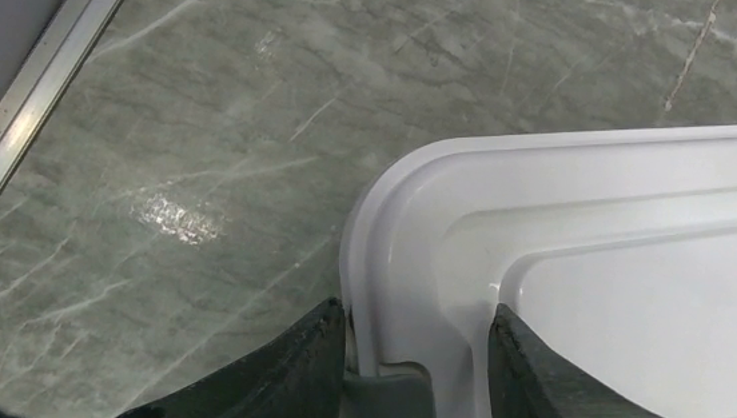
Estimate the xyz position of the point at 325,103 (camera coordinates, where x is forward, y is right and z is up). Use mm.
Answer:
(296, -20, 52)

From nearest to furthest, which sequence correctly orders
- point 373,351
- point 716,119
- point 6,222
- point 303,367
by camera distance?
1. point 303,367
2. point 373,351
3. point 6,222
4. point 716,119

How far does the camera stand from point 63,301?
0.876 ft

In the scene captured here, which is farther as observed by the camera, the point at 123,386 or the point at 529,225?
the point at 123,386

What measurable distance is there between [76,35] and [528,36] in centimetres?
22.4

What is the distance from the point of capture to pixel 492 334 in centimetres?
13.7

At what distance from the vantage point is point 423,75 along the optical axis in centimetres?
30.8

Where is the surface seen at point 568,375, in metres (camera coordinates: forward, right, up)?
(0.091, 0.033, -0.028)

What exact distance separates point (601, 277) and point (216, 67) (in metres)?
0.21

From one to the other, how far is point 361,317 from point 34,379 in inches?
7.73

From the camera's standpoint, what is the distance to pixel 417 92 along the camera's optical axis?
0.31 m

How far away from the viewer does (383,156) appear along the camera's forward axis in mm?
300

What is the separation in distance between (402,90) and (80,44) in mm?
148

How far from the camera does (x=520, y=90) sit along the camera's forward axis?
0.32m

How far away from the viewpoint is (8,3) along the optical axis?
0.26 m

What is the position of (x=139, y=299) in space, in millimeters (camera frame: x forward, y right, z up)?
(273, -102, -42)

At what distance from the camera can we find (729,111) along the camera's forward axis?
0.35 m

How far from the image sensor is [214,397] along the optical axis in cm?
8.6

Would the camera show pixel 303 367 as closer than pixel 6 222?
Yes

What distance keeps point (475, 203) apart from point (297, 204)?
6.31 inches

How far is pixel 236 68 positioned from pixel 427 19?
0.10m

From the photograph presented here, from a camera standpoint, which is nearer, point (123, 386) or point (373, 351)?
point (373, 351)

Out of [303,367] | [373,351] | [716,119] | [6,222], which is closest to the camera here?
[303,367]
